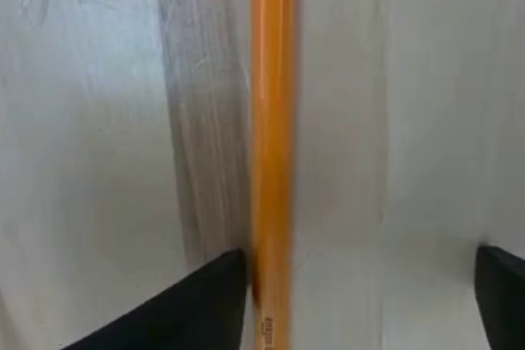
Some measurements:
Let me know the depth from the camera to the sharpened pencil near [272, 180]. around 10.0cm
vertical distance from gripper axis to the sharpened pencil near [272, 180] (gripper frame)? 2.2cm up
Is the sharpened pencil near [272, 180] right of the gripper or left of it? left
